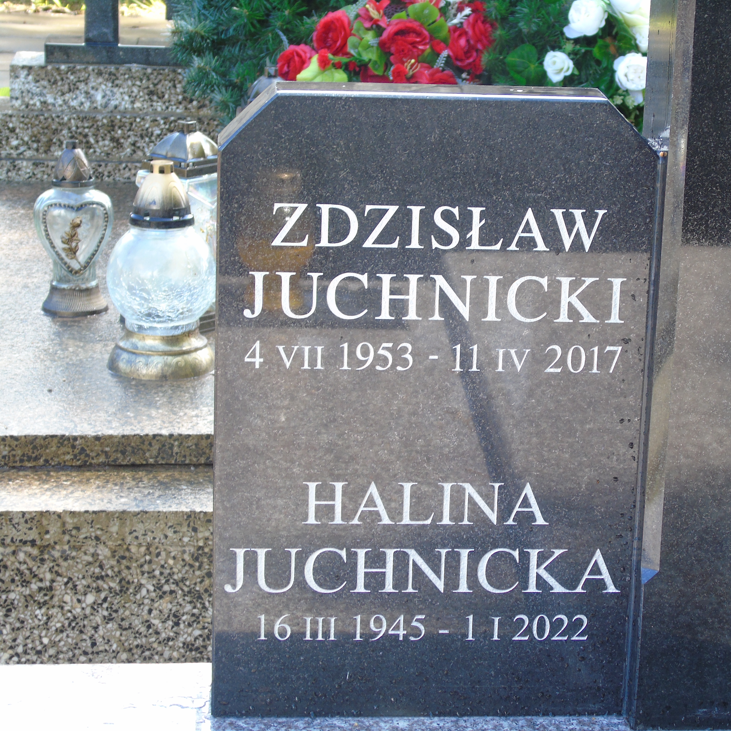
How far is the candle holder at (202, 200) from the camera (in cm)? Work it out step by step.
Edge pixels: (202, 133), (200, 329)
Actual size ≈ 27.7 cm
Size in the image = √((202 − 200)² + (329 − 133)²) = 196 px
Focal length ≈ 2310 px
Distance = focal length × actual size / size in the image = 2310 × 27.7 / 196 = 326.5 cm
